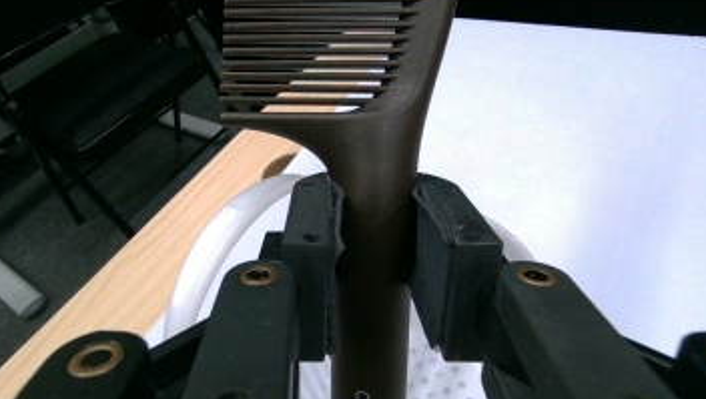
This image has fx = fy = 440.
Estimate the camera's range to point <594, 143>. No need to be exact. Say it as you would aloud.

Thirty-one centimetres.

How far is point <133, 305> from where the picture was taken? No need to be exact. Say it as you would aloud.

Thirty centimetres.

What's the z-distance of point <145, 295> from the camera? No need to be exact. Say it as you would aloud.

Thirty-one centimetres.

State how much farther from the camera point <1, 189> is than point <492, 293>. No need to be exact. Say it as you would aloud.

One hundred forty-eight centimetres.

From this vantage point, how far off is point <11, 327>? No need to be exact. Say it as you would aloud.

One hundred thirteen centimetres.

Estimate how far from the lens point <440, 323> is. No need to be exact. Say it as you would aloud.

Eight centimetres.

